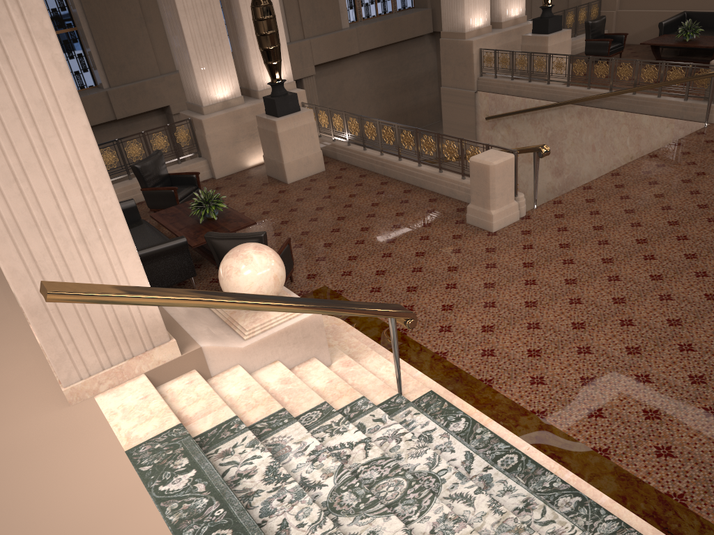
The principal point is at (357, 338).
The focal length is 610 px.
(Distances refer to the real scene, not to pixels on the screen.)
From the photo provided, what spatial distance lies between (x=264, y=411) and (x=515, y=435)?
182cm

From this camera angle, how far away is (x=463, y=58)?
12610 millimetres

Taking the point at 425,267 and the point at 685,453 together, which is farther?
the point at 425,267

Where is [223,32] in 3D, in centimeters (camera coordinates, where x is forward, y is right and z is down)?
(968, -210, -482)

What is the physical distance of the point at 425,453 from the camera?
3.77 m

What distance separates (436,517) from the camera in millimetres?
3203

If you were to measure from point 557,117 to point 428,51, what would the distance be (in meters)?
10.7

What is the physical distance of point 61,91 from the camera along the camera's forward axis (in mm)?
3135

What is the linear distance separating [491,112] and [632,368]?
30.2ft

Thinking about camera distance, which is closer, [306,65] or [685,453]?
[685,453]

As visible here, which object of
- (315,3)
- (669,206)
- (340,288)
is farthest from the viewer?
(315,3)

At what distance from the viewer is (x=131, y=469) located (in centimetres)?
325

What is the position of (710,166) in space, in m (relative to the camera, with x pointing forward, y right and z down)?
(7.91, 4.54, -2.21)

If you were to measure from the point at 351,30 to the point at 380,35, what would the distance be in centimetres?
114

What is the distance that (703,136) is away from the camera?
8.81 metres

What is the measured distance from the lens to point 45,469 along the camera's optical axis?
335cm

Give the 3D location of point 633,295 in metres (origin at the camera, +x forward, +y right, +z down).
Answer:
(5.69, 2.56, -0.39)

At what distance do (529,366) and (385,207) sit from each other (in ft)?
12.8

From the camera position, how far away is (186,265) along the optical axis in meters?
6.81

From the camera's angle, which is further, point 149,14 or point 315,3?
point 315,3

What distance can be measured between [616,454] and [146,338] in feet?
10.5

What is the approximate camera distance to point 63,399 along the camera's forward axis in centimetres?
388

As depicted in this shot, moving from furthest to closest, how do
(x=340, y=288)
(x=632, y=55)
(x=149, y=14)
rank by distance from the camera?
(x=149, y=14) > (x=632, y=55) > (x=340, y=288)
